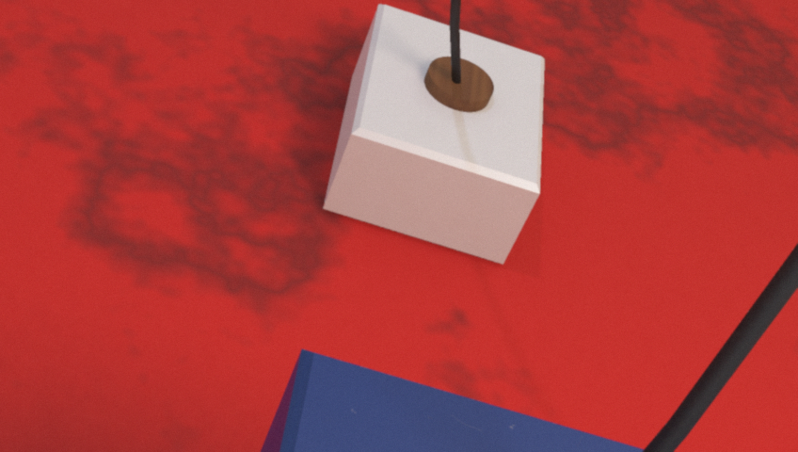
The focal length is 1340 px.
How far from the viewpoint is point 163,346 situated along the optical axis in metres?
0.40

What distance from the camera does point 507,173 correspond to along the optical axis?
442 millimetres

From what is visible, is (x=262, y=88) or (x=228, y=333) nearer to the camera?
(x=228, y=333)

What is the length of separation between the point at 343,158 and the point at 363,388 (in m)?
0.22

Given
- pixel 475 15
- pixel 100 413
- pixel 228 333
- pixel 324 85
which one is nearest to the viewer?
pixel 100 413

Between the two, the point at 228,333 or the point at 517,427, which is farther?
the point at 228,333

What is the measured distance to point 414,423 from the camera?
0.22 meters

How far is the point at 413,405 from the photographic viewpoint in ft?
0.74

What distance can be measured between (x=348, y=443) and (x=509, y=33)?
1.258ft

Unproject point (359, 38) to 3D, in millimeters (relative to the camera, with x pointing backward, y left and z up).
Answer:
(-539, 16, 75)

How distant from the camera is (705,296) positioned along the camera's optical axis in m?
0.49

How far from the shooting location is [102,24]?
1.620 ft

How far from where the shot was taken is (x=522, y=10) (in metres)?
0.59

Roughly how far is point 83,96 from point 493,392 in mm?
173

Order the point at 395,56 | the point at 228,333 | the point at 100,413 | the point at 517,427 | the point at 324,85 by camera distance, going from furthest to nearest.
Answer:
the point at 324,85 > the point at 395,56 > the point at 228,333 > the point at 100,413 > the point at 517,427

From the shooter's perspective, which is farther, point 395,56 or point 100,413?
point 395,56

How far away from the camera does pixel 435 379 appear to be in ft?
1.38

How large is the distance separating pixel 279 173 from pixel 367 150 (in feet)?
0.14

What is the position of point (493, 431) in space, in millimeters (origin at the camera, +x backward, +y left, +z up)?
(-227, -16, -35)

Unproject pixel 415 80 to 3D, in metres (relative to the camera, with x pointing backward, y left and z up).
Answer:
(-0.463, -0.006, 0.050)

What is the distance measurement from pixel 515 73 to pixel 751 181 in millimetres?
129

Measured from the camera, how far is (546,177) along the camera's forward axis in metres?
0.51

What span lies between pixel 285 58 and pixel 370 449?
12.46 inches
